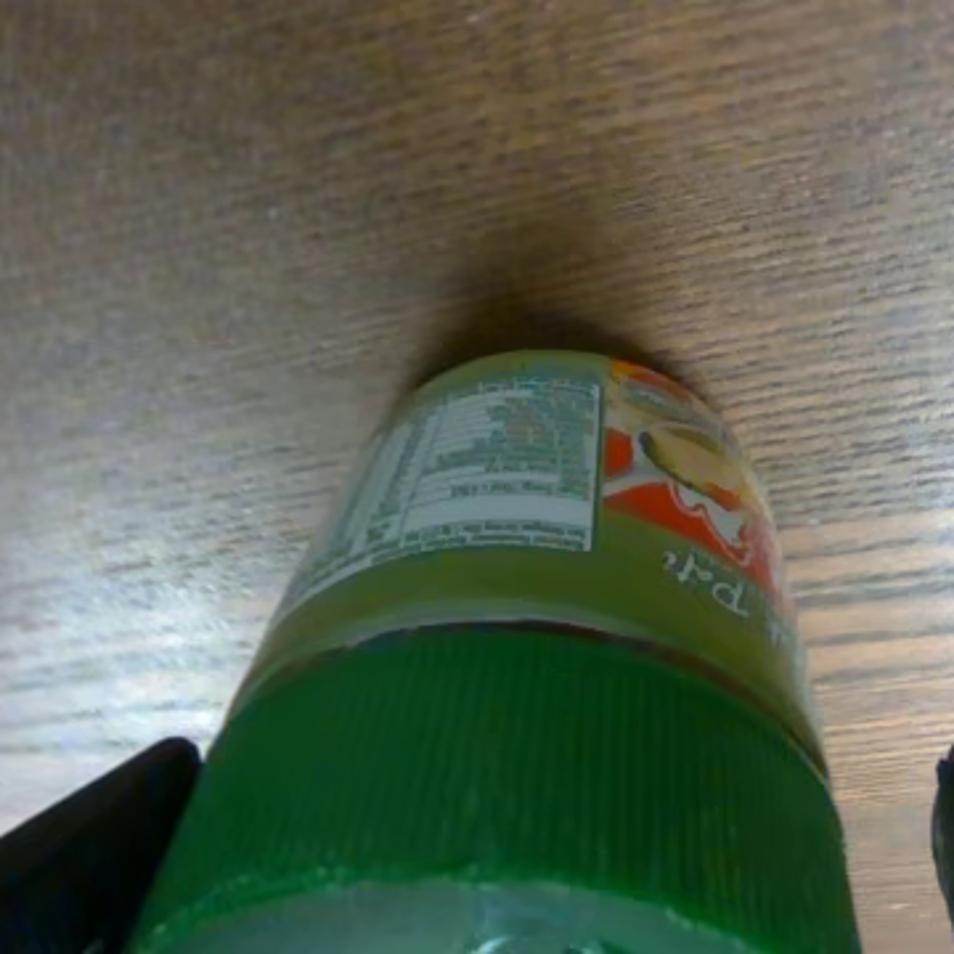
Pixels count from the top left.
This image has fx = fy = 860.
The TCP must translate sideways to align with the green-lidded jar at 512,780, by 0.3 centimeters to the left.
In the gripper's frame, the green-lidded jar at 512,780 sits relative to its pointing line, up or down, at 2.4 centimeters up.
